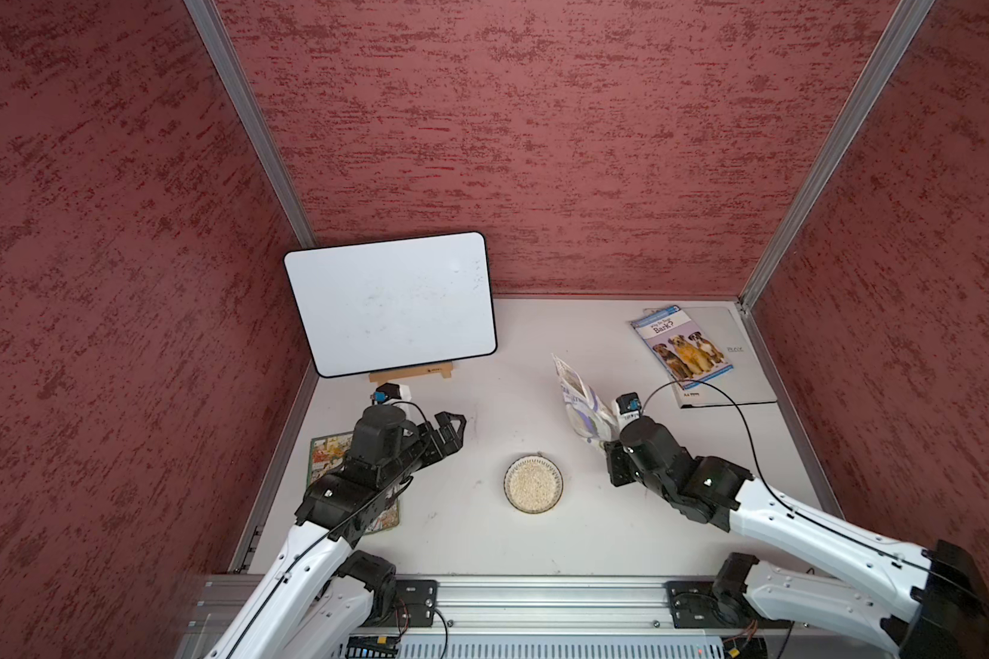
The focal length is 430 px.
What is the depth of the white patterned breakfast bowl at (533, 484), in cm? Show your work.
Actual span ≈ 11.7 cm
Endpoints: (507, 500), (559, 469)
Apparent span = √((559 − 507)² + (500 − 469)²) = 61 px
Depth = focal length × actual span / apparent span = 430 × 11.7 / 61 = 82.5 cm
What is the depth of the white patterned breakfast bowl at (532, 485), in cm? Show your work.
Actual span ≈ 11.4 cm
Endpoints: (517, 459), (548, 511)
Apparent span = √((548 − 517)² + (511 − 459)²) = 61 px
Depth = focal length × actual span / apparent span = 430 × 11.4 / 61 = 80.4 cm
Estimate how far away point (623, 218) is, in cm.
106.8
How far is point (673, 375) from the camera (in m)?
1.040
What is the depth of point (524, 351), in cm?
110.0
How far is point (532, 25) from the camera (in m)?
0.756
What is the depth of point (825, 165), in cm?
94.0
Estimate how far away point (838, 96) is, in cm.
85.6
